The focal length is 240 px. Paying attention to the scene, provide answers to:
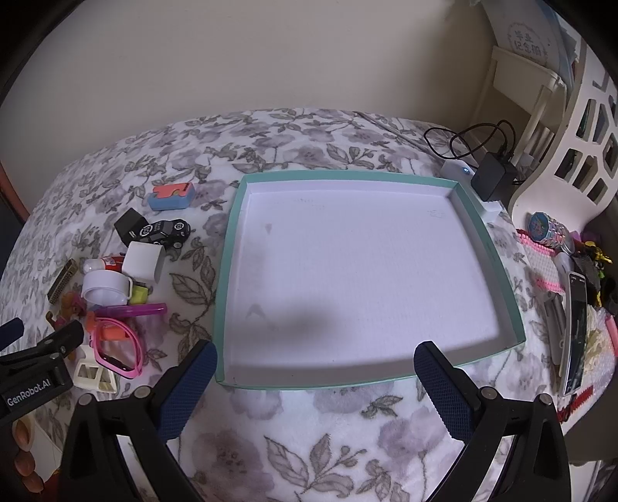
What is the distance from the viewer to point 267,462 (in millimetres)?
146

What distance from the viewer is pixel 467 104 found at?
400 millimetres

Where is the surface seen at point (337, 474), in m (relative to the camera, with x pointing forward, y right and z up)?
(0.141, 0.020, -0.165)

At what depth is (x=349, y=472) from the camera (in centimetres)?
14.2

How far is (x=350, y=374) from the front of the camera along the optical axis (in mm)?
185

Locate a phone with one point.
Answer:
(576, 336)

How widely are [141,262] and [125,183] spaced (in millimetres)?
257

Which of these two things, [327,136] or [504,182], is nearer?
[504,182]

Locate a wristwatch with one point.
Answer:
[549,229]

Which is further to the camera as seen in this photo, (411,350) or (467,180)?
(467,180)

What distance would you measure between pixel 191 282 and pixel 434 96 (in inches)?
25.06

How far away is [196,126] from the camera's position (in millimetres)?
410

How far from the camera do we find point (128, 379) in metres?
0.167

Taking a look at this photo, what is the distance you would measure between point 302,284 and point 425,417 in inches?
6.73

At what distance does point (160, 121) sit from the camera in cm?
43.4

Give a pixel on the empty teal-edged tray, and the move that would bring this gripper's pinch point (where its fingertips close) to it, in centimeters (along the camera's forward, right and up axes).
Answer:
(232, 270), offset (9.7, -8.1, 3.8)

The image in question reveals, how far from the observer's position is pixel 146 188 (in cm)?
30.6

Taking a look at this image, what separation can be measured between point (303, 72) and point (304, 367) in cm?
55.2

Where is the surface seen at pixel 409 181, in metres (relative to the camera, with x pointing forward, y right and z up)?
(0.281, 0.127, 0.120)

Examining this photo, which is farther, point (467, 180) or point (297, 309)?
point (467, 180)
